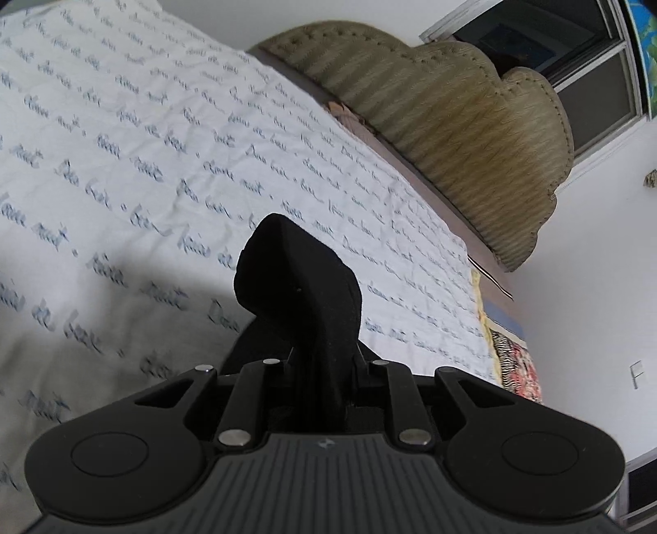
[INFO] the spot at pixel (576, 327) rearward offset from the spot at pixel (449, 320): 90.5 centimetres
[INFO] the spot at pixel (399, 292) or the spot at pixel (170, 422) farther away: the spot at pixel (399, 292)
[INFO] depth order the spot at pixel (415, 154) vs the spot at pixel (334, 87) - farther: the spot at pixel (415, 154)
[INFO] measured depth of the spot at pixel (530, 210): 152.0 centimetres
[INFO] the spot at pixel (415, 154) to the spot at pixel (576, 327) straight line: 164.9 centimetres
